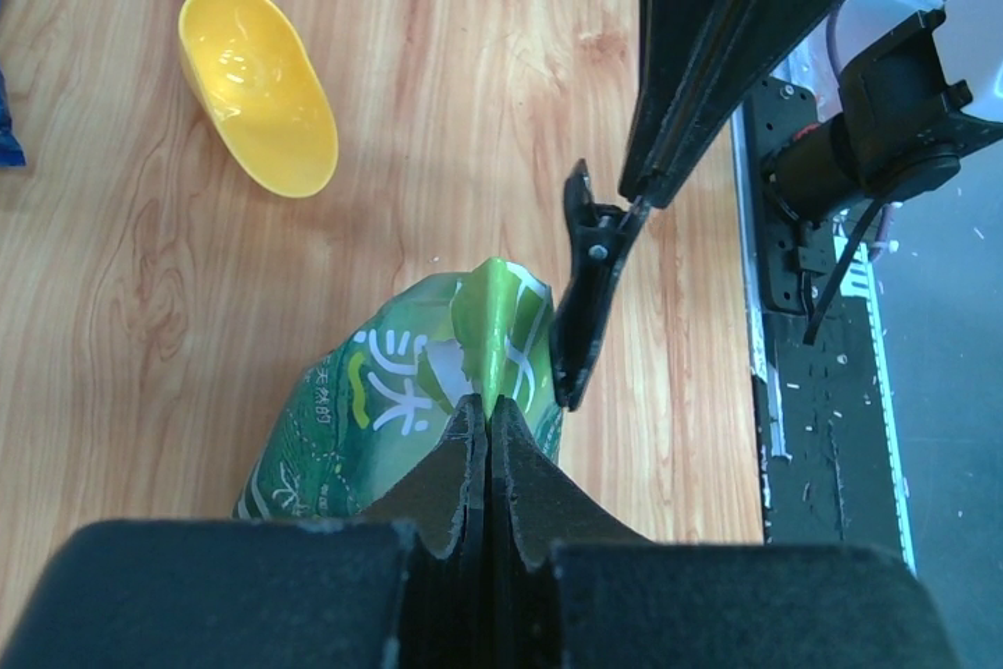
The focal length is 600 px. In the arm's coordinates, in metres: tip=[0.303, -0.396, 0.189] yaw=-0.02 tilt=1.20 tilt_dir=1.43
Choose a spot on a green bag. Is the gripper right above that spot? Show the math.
Green bag: at (428, 354)
Going straight down, the gripper lands at: (383, 467)
Offset right in the picture ~ -0.011 m, after correcting for the viewing angle (in raw pixels, the point is right of the landing spot)
Offset up in the picture ~ 0.018 m
Picture right, in the arm's axes = (cos(yaw), sin(yaw)) = (cos(-0.02), sin(-0.02)) = (1.000, -0.020)
Picture up, in the arm's axes = (-sin(yaw), cos(yaw)) = (0.020, 1.000)
Move = offset right * picture right + offset up * picture up = -0.011 * (1.000, -0.020) + 0.018 * (0.020, 1.000) = (-0.011, 0.018) m
New position = tip + move = (0.303, -0.396) + (-0.011, 0.018) = (0.292, -0.378) m
Length of the move = sqrt((-0.011)**2 + 0.018**2) = 0.021 m
Lined up (within 0.02 m)? 0.021 >= 0.02, so no
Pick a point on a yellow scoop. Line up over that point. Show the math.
Yellow scoop: at (251, 77)
Going straight down, the gripper lands at: (383, 467)
Offset right in the picture ~ -0.086 m
Offset up in the picture ~ 0.198 m
Picture right, in the arm's axes = (cos(yaw), sin(yaw)) = (cos(-0.02), sin(-0.02)) = (1.000, -0.020)
Picture up, in the arm's axes = (-sin(yaw), cos(yaw)) = (0.020, 1.000)
Move = offset right * picture right + offset up * picture up = -0.086 * (1.000, -0.020) + 0.198 * (0.020, 1.000) = (-0.082, 0.200) m
New position = tip + move = (0.303, -0.396) + (-0.082, 0.200) = (0.221, -0.196) m
Length of the move = sqrt((-0.082)**2 + 0.200**2) = 0.216 m
Lined up to begin with (within 0.02 m)? 0.216 >= 0.02, so no
